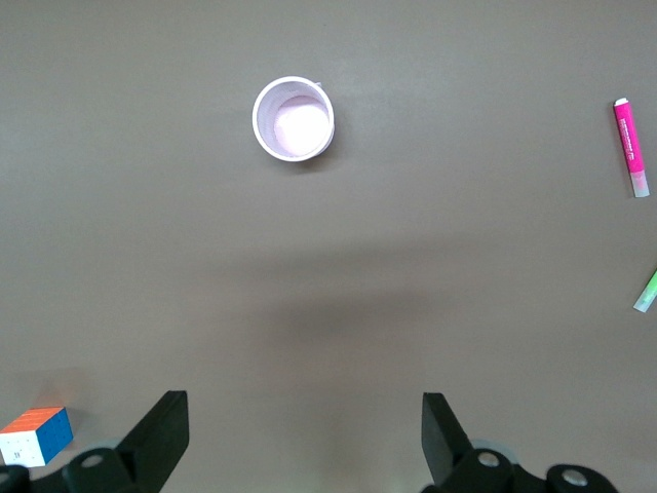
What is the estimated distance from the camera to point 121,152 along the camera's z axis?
0.541 metres

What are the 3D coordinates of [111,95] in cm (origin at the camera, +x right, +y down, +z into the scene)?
(-29.4, -20.8, 52.6)

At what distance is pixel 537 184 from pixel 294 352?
0.416 meters

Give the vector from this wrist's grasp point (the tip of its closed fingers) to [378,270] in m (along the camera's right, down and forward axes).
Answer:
(0.076, -0.034, 0.399)

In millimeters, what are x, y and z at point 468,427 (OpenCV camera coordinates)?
(211, 273, 610)

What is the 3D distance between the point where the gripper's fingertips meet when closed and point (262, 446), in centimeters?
53.7

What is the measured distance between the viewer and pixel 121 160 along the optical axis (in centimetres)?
54.3

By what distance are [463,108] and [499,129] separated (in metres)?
0.056

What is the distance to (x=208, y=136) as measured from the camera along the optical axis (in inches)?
20.98

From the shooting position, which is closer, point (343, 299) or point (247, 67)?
point (247, 67)

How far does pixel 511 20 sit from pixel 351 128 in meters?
0.237

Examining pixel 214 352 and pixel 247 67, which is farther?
pixel 214 352

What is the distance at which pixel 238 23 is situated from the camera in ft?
1.648

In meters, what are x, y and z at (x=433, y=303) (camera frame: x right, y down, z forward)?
(0.146, 0.075, 0.571)

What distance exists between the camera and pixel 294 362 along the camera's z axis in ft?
1.960

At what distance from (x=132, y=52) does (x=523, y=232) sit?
573mm

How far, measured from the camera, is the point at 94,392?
0.621m

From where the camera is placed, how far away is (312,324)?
1.915 ft

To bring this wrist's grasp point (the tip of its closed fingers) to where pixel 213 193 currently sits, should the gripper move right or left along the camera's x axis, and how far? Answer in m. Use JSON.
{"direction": "left", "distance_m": 0.154}

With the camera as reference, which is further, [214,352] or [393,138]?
[214,352]

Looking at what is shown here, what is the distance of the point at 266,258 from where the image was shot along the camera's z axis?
0.566 m

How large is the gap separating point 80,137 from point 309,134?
1.032 ft

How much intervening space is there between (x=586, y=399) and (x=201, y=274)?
60.2 centimetres

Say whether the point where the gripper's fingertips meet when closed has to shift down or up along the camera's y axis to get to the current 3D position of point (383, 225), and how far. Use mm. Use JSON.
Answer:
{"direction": "up", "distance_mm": 97}

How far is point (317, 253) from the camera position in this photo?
1.841ft
